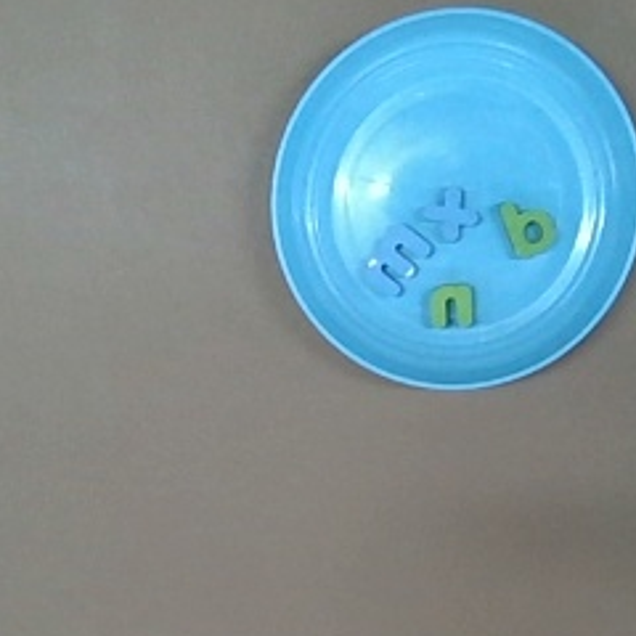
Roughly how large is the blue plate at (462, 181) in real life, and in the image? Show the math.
True size ≈ 19.8 cm
Edge pixels: (324, 332), (592, 64)
Apparent size = √((592 - 324)² + (332 - 64)²) = 379 px
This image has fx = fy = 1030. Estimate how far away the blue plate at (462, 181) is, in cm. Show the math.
Depth = focal length · true size / apparent size = 1030 · 19.8 / 379 = 53.8 cm
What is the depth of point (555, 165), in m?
0.558
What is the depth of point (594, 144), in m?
0.548
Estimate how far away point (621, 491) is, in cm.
60.2
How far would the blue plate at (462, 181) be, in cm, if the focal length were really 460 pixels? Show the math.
Depth = focal length · true size / apparent size = 460 · 19.8 / 379 = 24.0 cm
